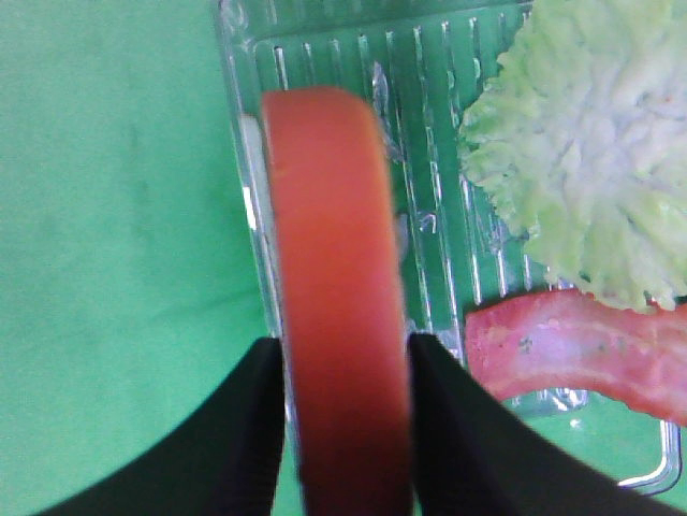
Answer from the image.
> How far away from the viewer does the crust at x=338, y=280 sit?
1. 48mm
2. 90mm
2. 90mm
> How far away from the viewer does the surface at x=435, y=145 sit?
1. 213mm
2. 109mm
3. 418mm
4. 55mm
1. 213mm
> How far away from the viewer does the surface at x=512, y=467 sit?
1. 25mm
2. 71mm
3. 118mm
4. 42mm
2. 71mm
